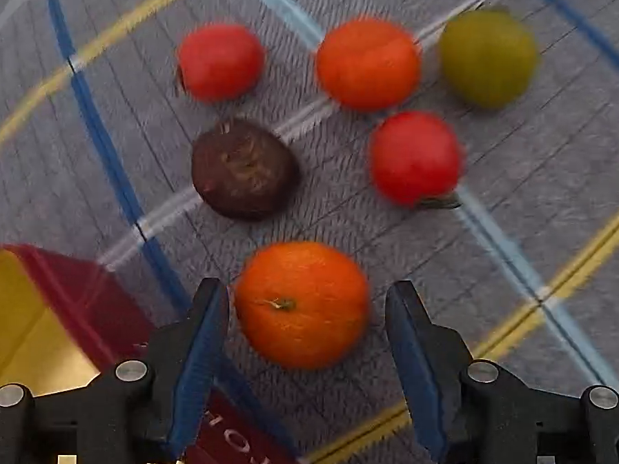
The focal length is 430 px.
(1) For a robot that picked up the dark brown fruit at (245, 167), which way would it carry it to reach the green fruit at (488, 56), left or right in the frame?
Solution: right
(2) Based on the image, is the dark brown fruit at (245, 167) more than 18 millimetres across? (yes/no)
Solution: yes
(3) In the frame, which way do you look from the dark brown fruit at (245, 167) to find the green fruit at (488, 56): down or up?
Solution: up
